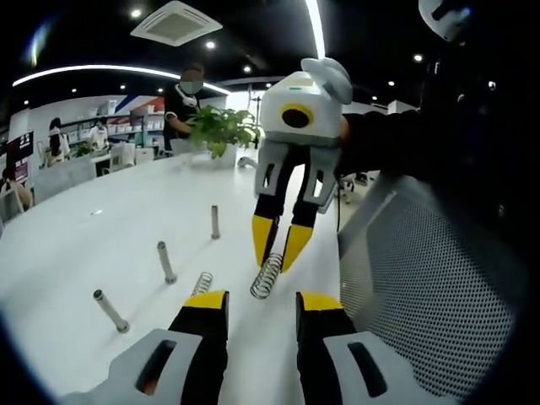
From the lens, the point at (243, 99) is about 4487 mm away.
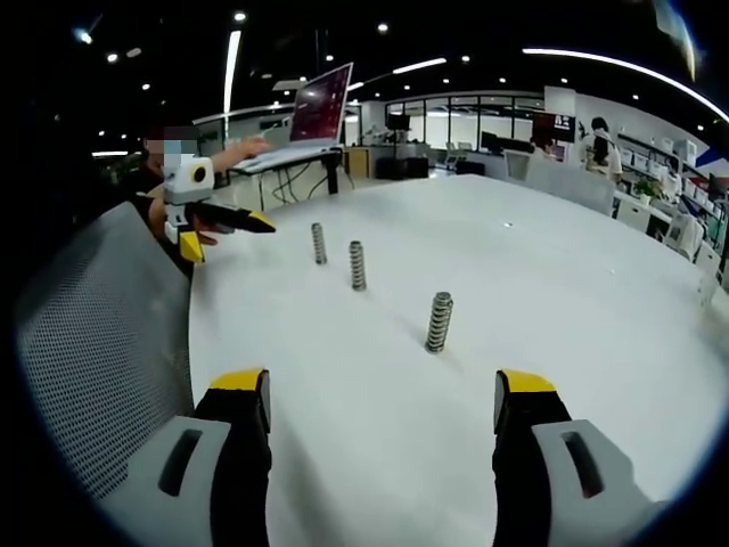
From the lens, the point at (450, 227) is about 456 mm away.
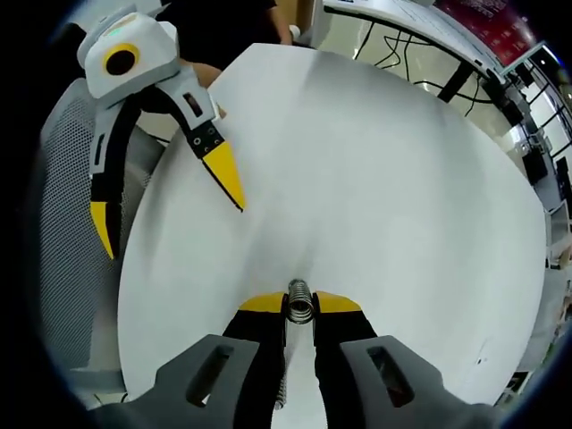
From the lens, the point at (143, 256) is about 156 mm away.
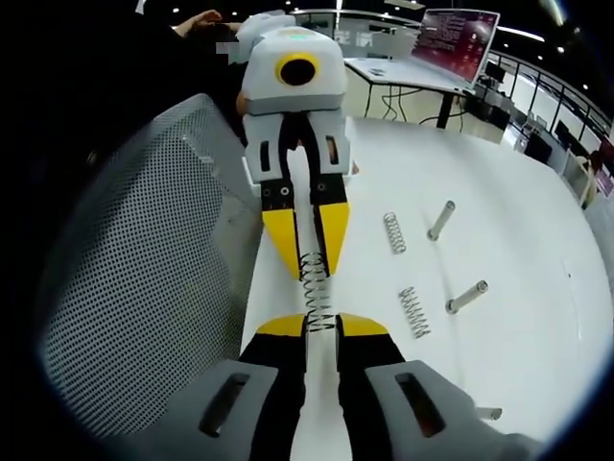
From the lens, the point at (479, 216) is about 246 mm away.
